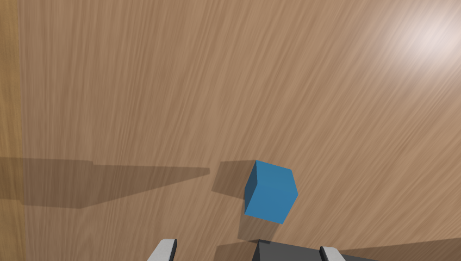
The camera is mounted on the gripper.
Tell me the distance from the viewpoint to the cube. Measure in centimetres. 16.4
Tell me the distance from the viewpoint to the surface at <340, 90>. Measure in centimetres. 15.9
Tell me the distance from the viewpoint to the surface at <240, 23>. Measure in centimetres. 14.5
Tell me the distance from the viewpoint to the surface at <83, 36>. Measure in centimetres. 15.4
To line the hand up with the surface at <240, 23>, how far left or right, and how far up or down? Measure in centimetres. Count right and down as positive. (-0.5, -9.5)
